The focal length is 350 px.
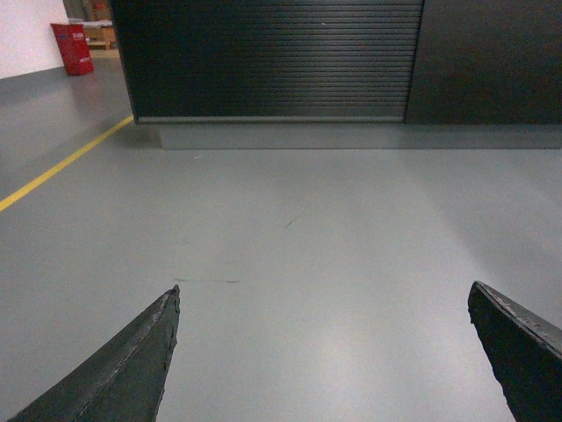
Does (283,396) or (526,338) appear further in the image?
(283,396)

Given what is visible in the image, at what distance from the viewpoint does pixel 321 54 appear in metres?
1.623

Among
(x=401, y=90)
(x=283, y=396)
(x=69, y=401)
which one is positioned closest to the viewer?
(x=69, y=401)

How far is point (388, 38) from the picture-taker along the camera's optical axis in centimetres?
152.2

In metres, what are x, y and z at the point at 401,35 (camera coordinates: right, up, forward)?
(0.481, 0.779, 1.502)

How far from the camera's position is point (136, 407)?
0.254 ft

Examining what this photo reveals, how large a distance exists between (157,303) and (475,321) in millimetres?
86

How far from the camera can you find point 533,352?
2.93 inches

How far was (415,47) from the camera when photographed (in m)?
1.505

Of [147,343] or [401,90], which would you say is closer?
[147,343]

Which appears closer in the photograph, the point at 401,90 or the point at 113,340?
the point at 113,340

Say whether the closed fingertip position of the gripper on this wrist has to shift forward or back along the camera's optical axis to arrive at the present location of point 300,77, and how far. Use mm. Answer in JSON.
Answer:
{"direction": "forward", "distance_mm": 1576}

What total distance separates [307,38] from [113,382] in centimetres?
174.6

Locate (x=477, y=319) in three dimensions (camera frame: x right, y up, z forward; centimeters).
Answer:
(5.1, -2.8, 9.6)

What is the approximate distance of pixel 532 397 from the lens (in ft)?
0.246

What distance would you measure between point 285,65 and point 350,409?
1.470m

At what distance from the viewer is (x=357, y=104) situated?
5.632 ft

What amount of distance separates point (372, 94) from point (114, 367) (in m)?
1.760

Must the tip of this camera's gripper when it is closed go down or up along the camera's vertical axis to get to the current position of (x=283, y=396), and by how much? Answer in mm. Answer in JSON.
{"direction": "down", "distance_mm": 322}

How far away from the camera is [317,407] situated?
0.659 m

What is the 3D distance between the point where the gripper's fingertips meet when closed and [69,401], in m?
0.063

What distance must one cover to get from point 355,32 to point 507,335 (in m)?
1.710

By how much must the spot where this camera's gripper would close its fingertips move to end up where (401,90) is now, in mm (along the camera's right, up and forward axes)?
(505, 606, 1507)

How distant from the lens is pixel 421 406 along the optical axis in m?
0.652

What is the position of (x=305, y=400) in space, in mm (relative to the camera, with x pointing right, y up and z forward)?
(30, -349, 670)

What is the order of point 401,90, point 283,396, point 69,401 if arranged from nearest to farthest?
1. point 69,401
2. point 283,396
3. point 401,90
